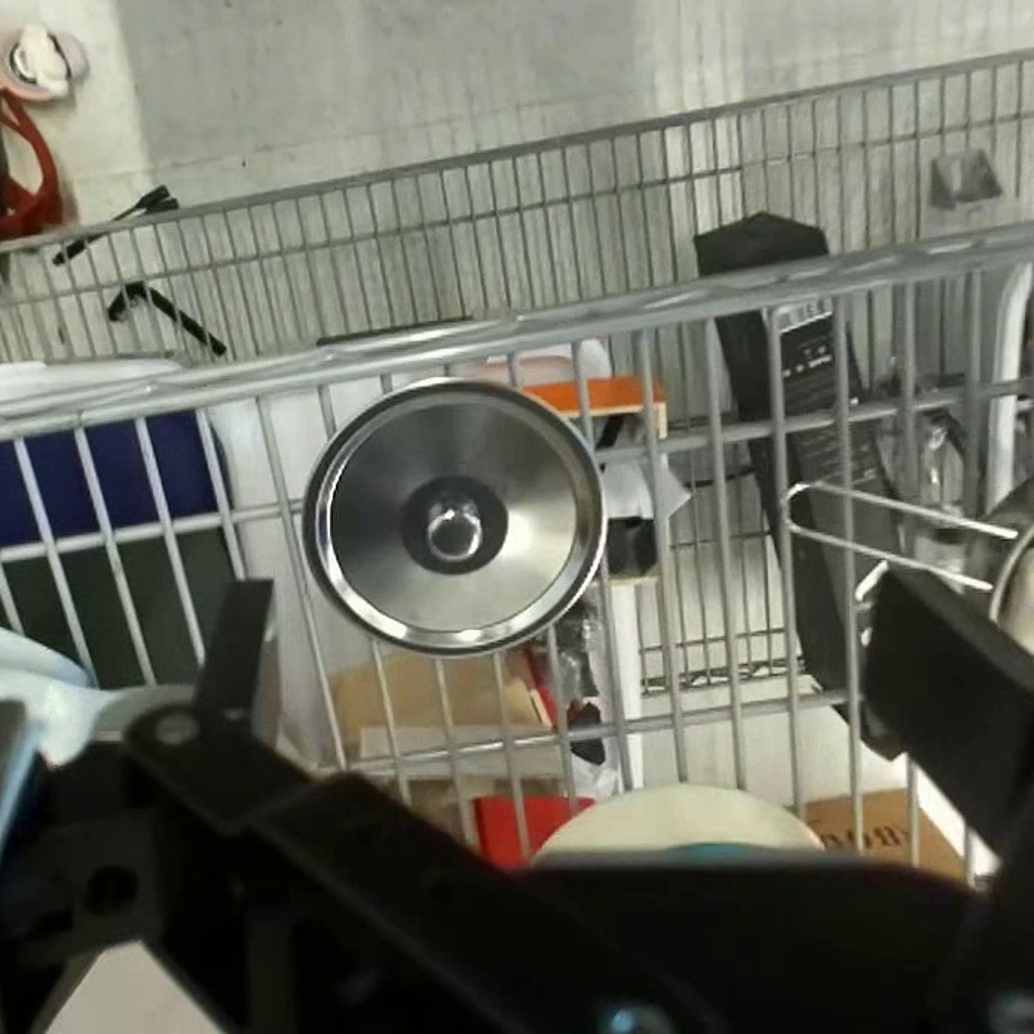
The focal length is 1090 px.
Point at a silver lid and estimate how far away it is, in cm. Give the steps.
Location: (458, 508)
Edges: (305, 517), (603, 517)
Apparent size = 603 − 305 = 298 px
Physical size ≈ 9.4 cm
Distance = focal length × physical size ÷ apparent size = 1090 × 9.4 ÷ 298 = 34.4 cm
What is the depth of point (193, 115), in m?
1.003
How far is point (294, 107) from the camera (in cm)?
99.8
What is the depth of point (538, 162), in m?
0.989
